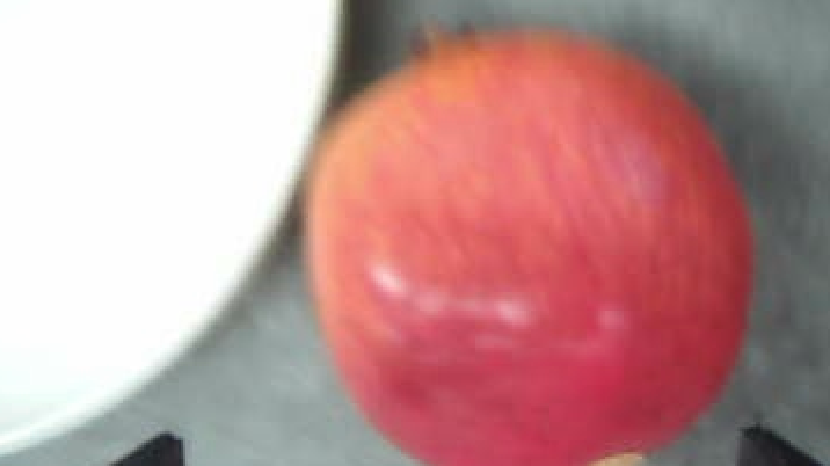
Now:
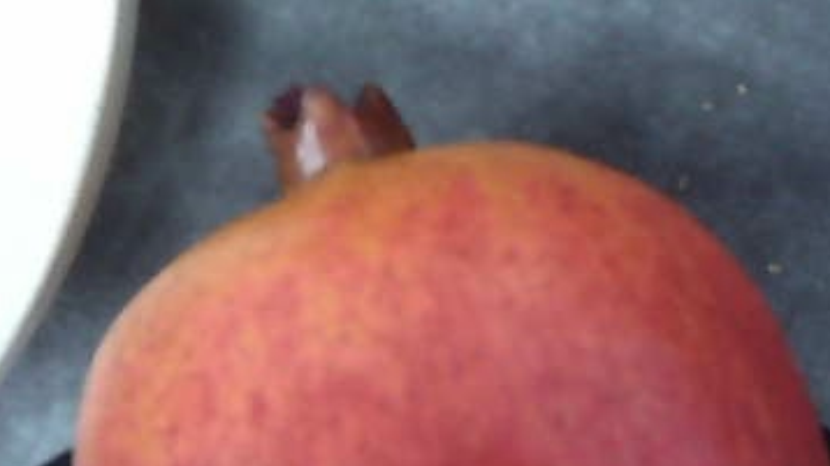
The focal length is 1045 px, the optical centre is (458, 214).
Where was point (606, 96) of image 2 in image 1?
[633, 50]
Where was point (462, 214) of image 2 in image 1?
[527, 43]
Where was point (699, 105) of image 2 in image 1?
[693, 48]
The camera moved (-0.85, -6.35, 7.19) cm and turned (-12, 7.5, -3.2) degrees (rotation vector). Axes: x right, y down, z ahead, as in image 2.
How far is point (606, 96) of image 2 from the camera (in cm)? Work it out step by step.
In image 1: (633, 50)
Lens distortion: small
Corrected for the turn = (633, 50) rotated by (12, -7.5, 3.2) degrees = (516, -175)
Parallax in y = -175 - 96 = -271 px
Pixels from centre = -175 - 214 = -389 px
Depth = (focal length * move down - pixels from centre * move ahead) / parallax = (1045 * (-6.35) - (-389) * 7.19) / (-271) = (-6635.75 - (-2796.91)) / (-271) = -3838.84 / (-271) = 14.2 cm
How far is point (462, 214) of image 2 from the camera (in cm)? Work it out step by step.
In image 1: (527, 43)
Lens distortion: small
Corrected for the turn = (527, 43) rotated by (12, -7.5, 3.2) degrees = (406, -193)
Parallax in y = -193 - 214 = -407 px
Pixels from centre = -193 - 214 = -407 px
Depth = (focal length * move down - pixels from centre * move ahead) / parallax = (1045 * (-6.35) - (-407) * 7.19) / (-407) = (-6635.75 - (-2926.33)) / (-407) = -3709.42 / (-407) = 9.1 cm
